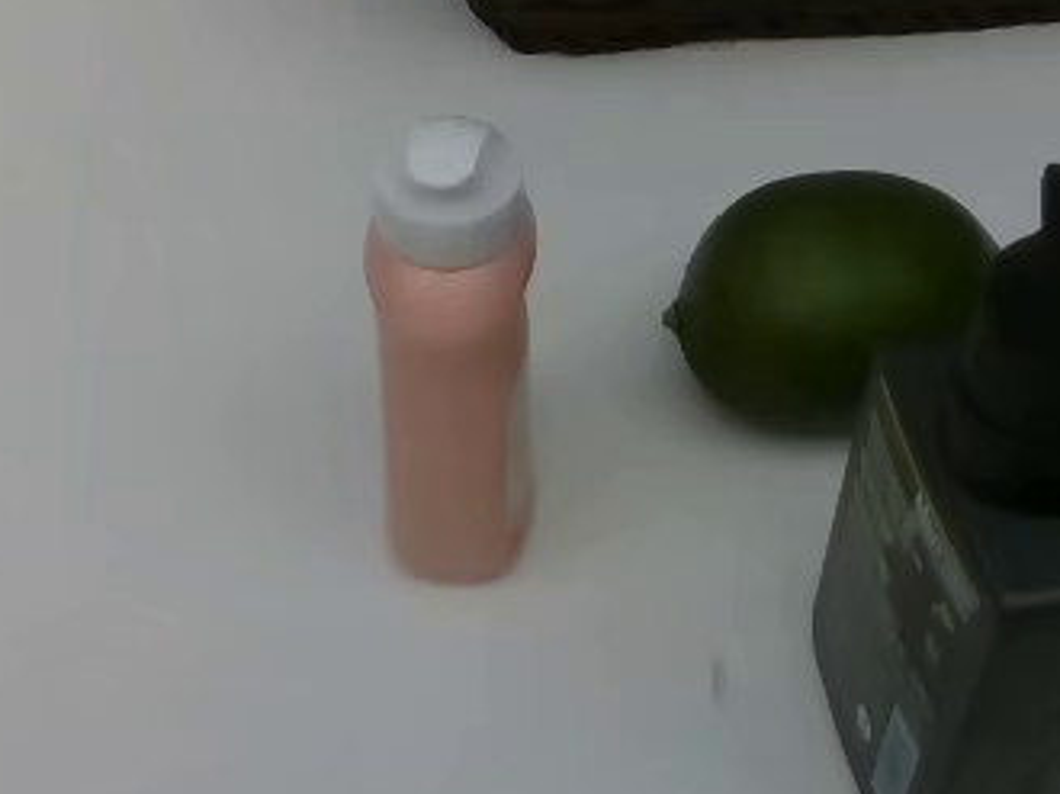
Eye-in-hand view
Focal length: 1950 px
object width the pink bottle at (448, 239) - 2.8 centimetres
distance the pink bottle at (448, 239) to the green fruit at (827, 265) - 11.3 centimetres
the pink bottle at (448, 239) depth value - 35.3 centimetres
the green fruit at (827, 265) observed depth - 43.1 centimetres
